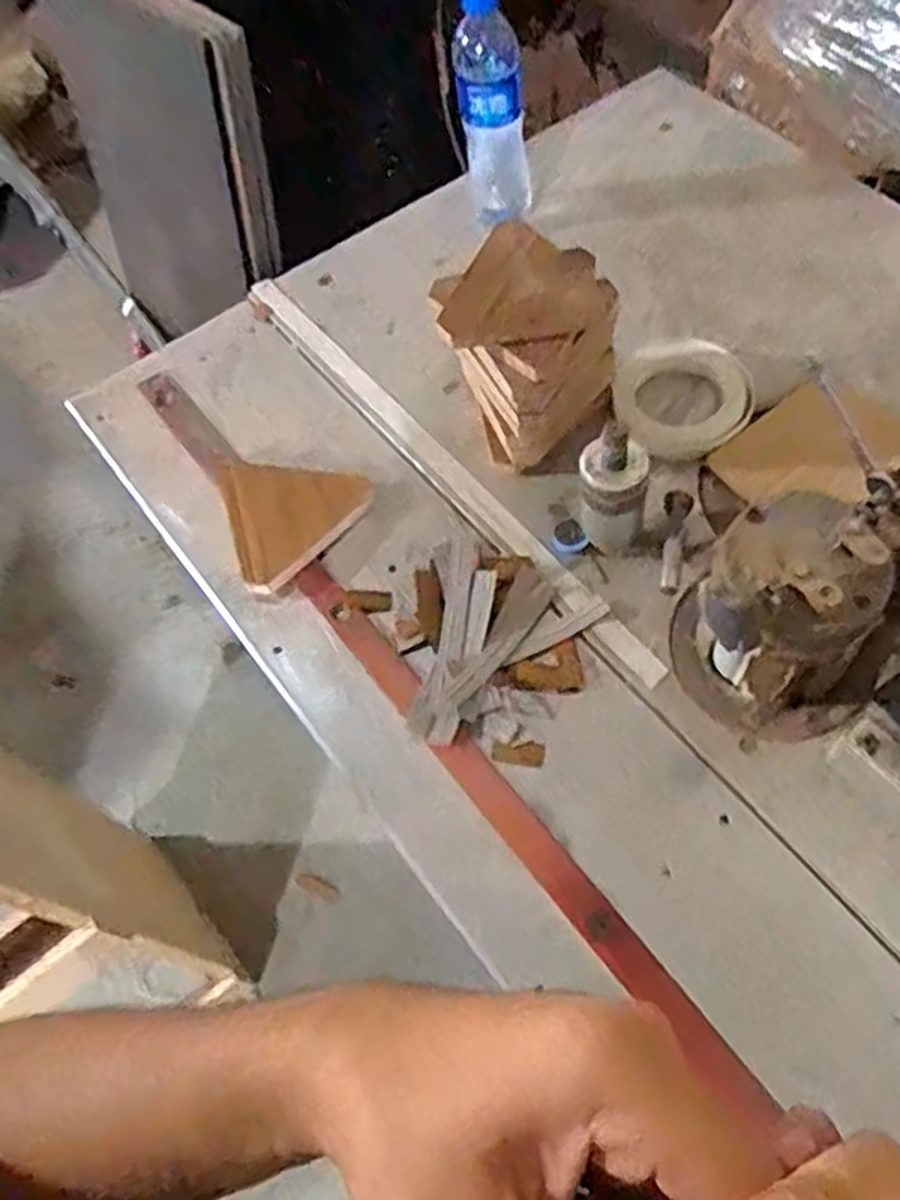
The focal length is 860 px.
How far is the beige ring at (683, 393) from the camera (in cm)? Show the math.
Edges: (613, 400), (754, 400)
Physical size ≈ 13.6 cm
Apparent size = 754 - 613 = 141 px
Depth = focal length · physical size / apparent size = 860 · 13.6 / 141 = 83.0 cm
